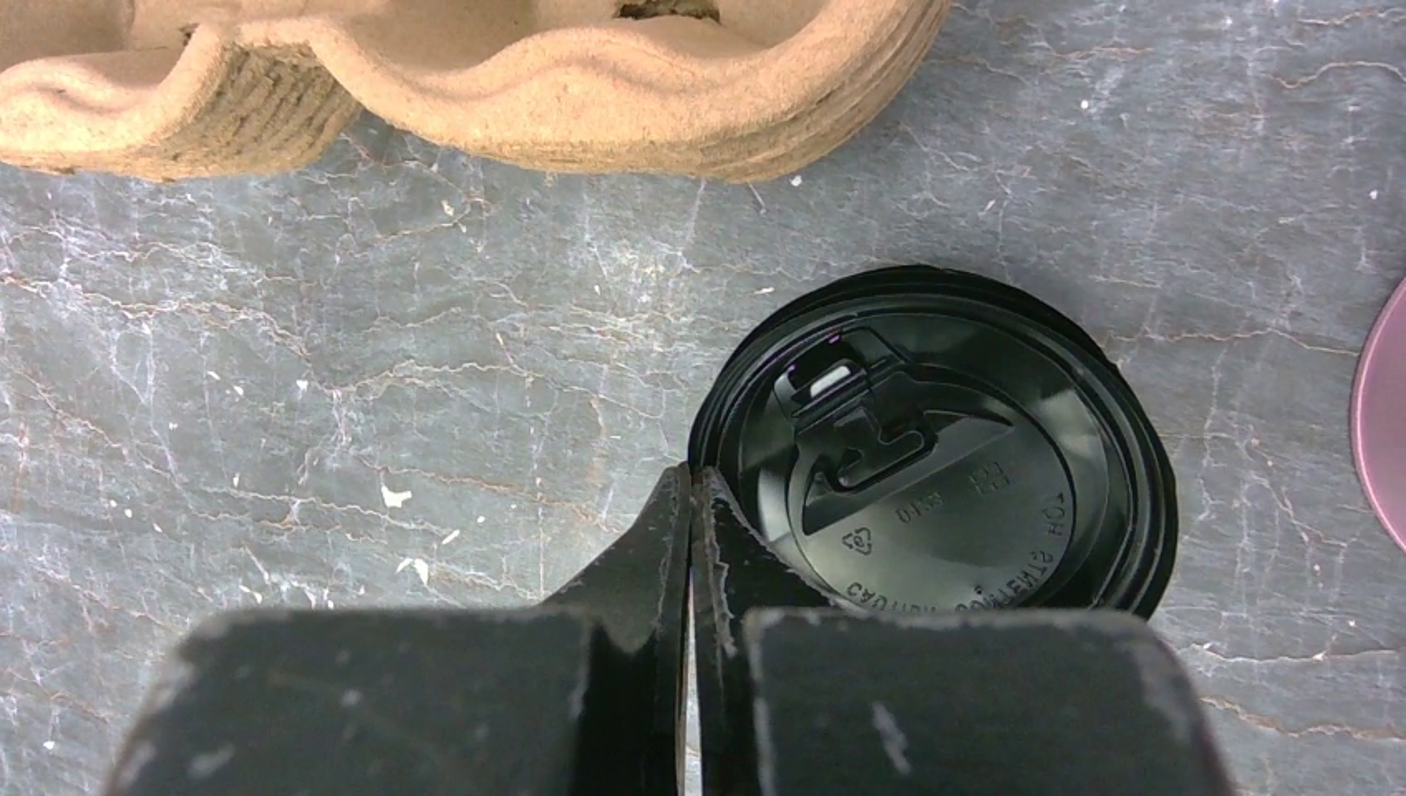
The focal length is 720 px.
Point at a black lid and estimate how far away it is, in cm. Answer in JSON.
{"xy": [924, 435], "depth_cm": 14.2}
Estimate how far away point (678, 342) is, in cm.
19.0
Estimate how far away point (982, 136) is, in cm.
16.0
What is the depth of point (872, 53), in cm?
9.4
